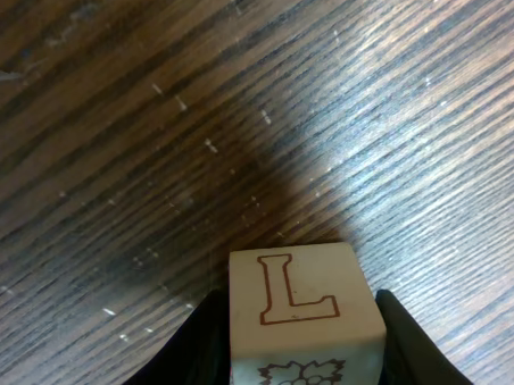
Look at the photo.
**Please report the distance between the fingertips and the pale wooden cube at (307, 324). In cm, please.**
2.0 cm

